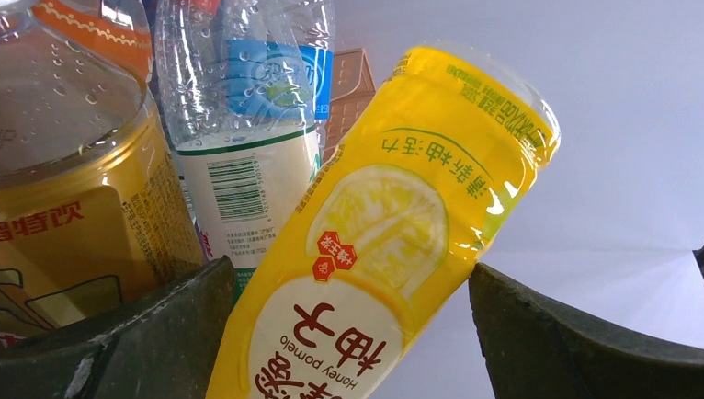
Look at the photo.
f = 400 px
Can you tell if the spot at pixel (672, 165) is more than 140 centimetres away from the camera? no
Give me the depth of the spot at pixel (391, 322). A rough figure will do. Close to 12 centimetres.
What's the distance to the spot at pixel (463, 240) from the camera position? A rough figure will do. Looks like 11 centimetres.
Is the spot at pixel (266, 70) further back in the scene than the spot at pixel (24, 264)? yes
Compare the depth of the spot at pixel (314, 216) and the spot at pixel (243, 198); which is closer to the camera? The spot at pixel (314, 216), by the look of it.
